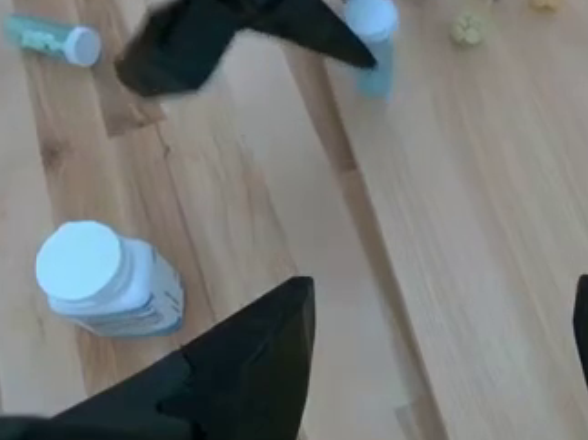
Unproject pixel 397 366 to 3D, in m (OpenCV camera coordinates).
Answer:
(0.060, 0.083, 0.335)

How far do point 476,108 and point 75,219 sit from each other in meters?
0.259

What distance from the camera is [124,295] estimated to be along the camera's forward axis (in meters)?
0.303

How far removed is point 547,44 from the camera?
0.354m

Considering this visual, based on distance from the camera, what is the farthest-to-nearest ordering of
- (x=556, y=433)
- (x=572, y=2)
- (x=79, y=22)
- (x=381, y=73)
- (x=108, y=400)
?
1. (x=79, y=22)
2. (x=572, y=2)
3. (x=381, y=73)
4. (x=556, y=433)
5. (x=108, y=400)

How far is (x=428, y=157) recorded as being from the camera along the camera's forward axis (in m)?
0.334

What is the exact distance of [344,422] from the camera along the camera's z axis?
1.075 feet

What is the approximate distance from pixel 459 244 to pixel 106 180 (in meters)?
0.233

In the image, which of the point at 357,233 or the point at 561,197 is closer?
the point at 561,197

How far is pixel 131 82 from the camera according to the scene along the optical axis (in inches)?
9.93

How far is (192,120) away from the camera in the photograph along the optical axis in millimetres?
419

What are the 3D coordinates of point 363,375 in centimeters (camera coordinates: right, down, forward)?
(4.0, 8.8, 33.6)

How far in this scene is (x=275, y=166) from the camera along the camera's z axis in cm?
39.7

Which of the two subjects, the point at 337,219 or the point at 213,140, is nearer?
the point at 337,219

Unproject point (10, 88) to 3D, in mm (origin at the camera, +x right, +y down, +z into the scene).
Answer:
(-195, -93, 449)

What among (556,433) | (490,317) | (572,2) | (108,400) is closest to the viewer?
(108,400)

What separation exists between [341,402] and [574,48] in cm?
26.0

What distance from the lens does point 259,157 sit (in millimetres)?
402

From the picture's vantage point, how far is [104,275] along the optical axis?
0.951 ft

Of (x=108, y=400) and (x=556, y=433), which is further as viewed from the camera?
(x=556, y=433)

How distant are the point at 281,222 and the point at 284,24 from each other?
15.0 cm

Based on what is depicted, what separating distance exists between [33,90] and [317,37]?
257 mm

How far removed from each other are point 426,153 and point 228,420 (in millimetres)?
286
